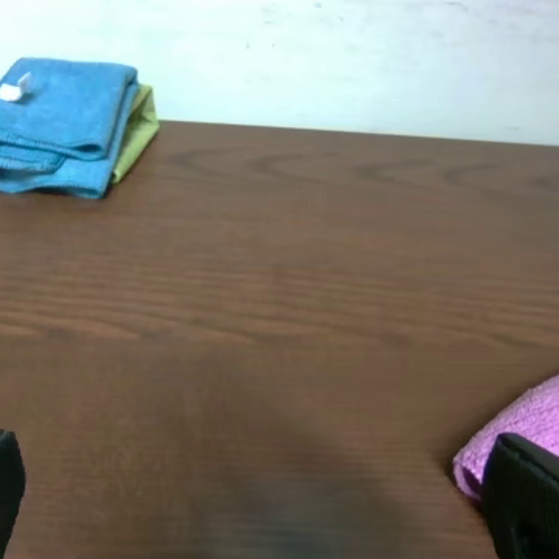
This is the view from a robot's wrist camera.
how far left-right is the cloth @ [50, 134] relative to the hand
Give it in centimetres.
17.2 cm to the left
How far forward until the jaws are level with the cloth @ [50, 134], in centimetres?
37.4 cm
